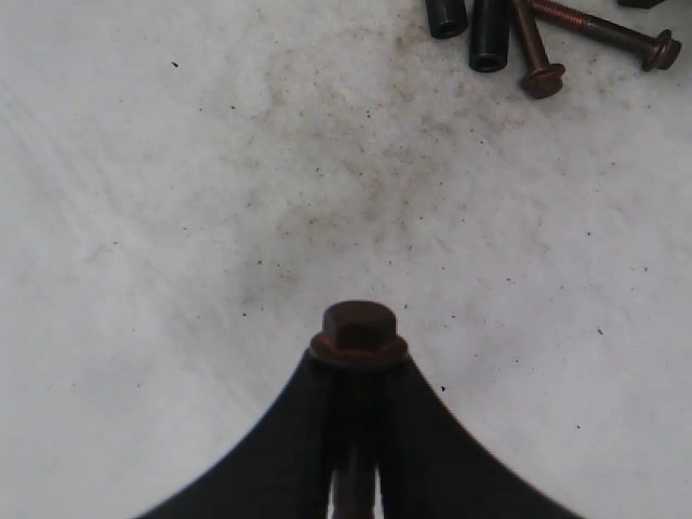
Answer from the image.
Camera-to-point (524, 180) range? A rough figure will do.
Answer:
257 millimetres.
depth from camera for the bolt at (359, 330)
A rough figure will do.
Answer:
105 millimetres.
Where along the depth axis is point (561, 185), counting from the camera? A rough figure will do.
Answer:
258 millimetres.
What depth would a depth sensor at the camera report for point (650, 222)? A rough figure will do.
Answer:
259 millimetres.
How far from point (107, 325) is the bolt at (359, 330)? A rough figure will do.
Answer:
167 millimetres.
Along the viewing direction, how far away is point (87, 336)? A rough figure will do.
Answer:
231 millimetres.
